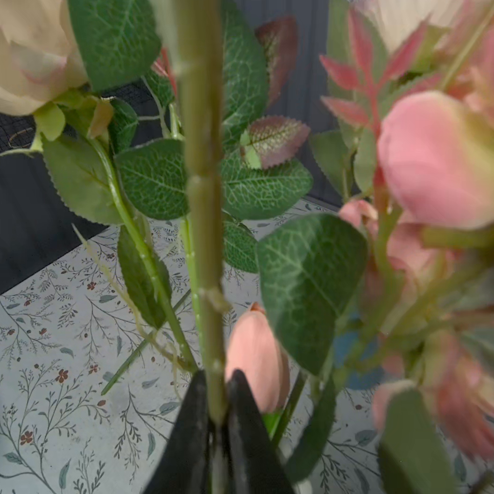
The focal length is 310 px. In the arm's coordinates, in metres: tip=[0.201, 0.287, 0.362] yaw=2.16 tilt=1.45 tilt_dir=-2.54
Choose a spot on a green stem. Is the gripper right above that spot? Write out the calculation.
Green stem: pixel (135, 233)
Where the gripper would land: (216, 387)
Error right in the picture ~ -0.037 m
Error up in the picture ~ 0.065 m
Picture right, in the arm's axes = (cos(yaw), sin(yaw)) = (cos(2.16), sin(2.16)) = (-0.556, 0.831)
Picture up, in the arm's axes = (-sin(yaw), cos(yaw)) = (-0.831, -0.556)
Move = error right * picture right + error up * picture up = -0.037 * (-0.556, 0.831) + 0.065 * (-0.831, -0.556) = (-0.033, -0.067) m
Goal = tip + move = (0.201, 0.287) + (-0.033, -0.067) = (0.168, 0.220) m
Distance to move = sqrt((-0.033)**2 + (-0.067)**2) = 0.075 m
Lined up (within 0.02 m)? 0.075 >= 0.02, so no
